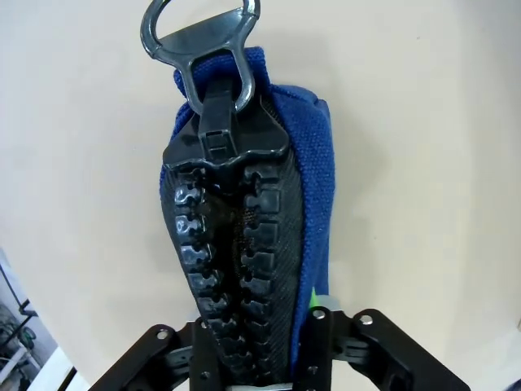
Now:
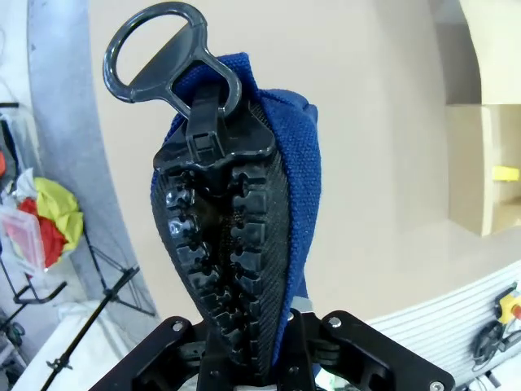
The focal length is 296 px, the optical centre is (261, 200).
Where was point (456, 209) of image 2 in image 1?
out of view
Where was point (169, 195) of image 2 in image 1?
moved
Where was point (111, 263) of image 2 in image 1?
hidden
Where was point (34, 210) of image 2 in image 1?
hidden
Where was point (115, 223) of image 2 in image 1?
hidden
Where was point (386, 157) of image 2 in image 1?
[454, 271]
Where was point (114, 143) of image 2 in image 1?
[6, 240]
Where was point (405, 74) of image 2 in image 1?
[509, 113]
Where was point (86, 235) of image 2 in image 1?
hidden
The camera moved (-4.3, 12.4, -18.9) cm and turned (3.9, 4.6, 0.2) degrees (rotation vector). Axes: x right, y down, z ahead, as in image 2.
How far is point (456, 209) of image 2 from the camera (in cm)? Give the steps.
In image 1: out of view, so can't triangulate
Depth by eye ≈ 39.0 cm
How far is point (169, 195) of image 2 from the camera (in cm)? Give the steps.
In image 1: it moved, so can't triangulate
Depth by eye ≈ 7.5 cm
